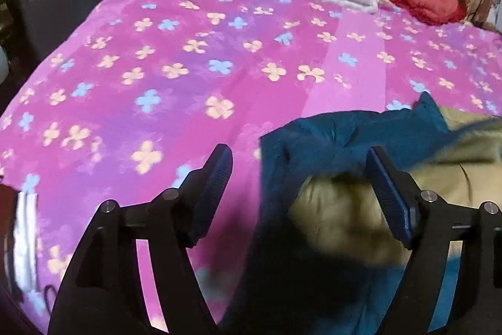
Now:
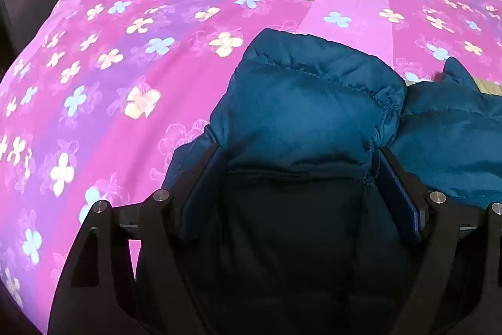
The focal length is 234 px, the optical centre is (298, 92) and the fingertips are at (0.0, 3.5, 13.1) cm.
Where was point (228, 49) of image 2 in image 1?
[277, 76]
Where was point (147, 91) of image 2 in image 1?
[222, 100]
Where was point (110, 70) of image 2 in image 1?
[179, 80]
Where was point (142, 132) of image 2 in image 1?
[226, 128]
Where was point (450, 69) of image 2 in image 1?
[423, 100]
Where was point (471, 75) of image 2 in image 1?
[439, 105]
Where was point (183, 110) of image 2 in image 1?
[253, 115]
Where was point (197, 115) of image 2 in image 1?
[264, 119]
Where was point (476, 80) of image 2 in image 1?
[443, 109]
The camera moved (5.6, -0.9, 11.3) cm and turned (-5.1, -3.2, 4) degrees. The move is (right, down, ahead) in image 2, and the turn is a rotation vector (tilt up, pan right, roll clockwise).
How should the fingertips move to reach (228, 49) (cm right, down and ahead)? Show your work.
In image 1: (277, 76)
Lens distortion: small
Corrected for the turn = (277, 76) rotated by (5.1, 3.2, -4) degrees = (288, 56)
Parallax in x = 288 - 228 = 60 px
Pixels from centre = 288 - 298 = -10 px
Depth = (focal length * move right - pixels from centre * move ahead) / parallax = (234 * 5.6 - (-10) * 11.3) / 60 = (1310.4 - (-113)) / 60 = 1423.4 / 60 = 23.7 cm
Right of the camera: about -7.4 cm
Down from the camera: about -4.6 cm
Offset = (right, down, depth) - fingertips = (-7.4, -4.6, 23.7) - (0.0, 3.5, 13.1) = (-7.4, -8.1, 10.6) cm
Between the fingers? no
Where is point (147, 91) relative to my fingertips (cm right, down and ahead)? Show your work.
In image 1: (222, 100)
Lens distortion: too large to triangulate
Estimated depth: about 18.3 cm
Right of the camera: about -13.8 cm
Down from the camera: about -0.1 cm
Offset = (right, down, depth) - fingertips = (-13.8, -0.1, 18.3) - (0.0, 3.5, 13.1) = (-13.8, -3.6, 5.2) cm
Between the fingers? no
